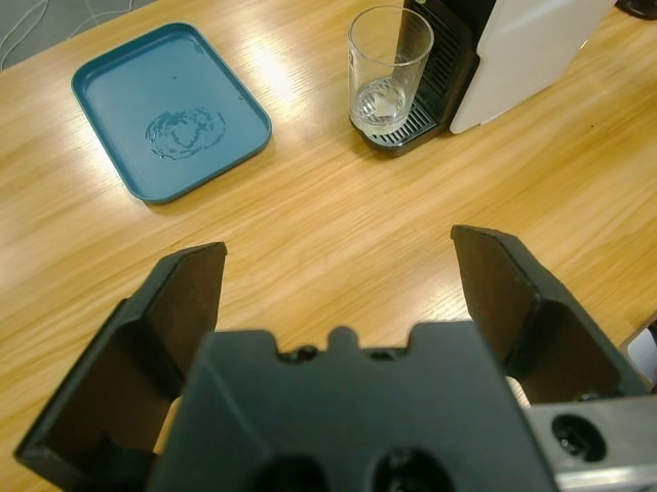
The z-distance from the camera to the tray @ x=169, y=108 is 14 inches.
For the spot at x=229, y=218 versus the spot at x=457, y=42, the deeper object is the spot at x=229, y=218.
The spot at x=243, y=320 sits 11 inches from the camera.
